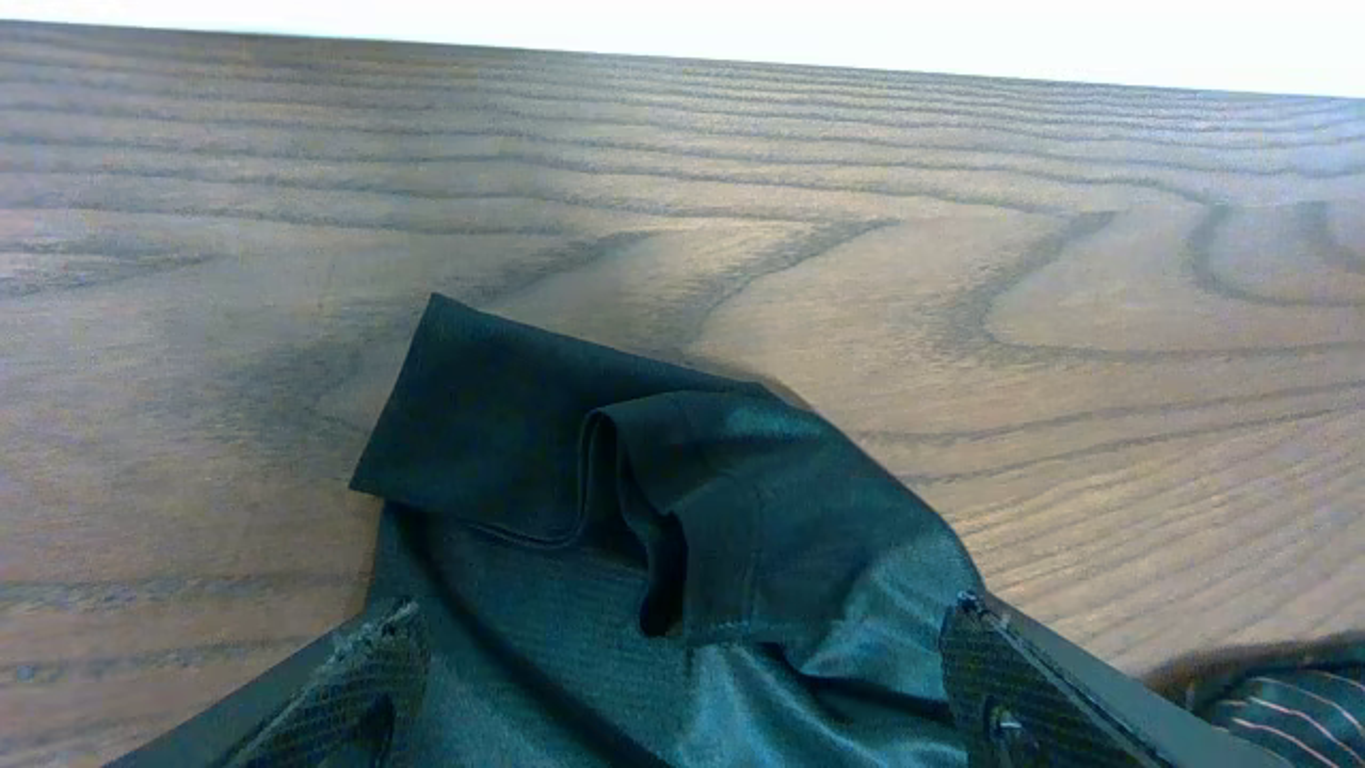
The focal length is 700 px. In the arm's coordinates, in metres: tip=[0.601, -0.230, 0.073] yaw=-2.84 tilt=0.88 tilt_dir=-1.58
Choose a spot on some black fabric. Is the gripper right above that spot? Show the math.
Black fabric: pixel (685, 579)
Spot straight below the gripper: (573, 638)
Gap right in the image: about 0.018 m
Gap up in the image: about 0.011 m
Image right, in the arm's axes = (cos(yaw), sin(yaw)) = (cos(-2.84), sin(-2.84)) = (-0.955, -0.297)
Image up, in the arm's axes = (-sin(yaw), cos(yaw)) = (0.297, -0.955)
Move = gap right * image right + gap up * image up = 0.018 * (-0.955, -0.297) + 0.011 * (0.297, -0.955) = (-0.014, -0.016) m
Goal = tip + move = (0.601, -0.230) + (-0.014, -0.016) = (0.587, -0.246) m
Length of the move = sqrt((-0.014)^2 + (-0.016)^2) = 0.021 m
Lined up (within 0.02 m)? 0.021 >= 0.02, so no
